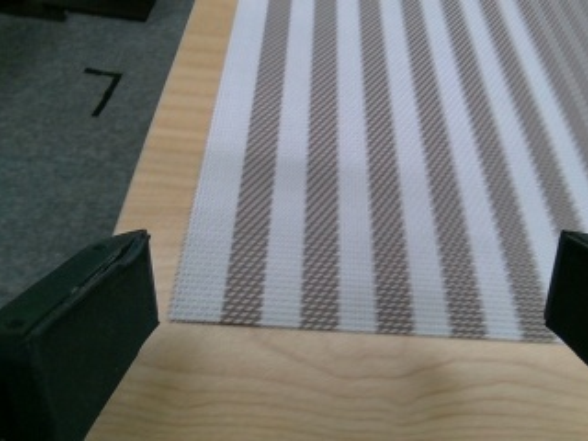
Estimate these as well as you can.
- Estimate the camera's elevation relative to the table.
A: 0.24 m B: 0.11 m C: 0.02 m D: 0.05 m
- B: 0.11 m
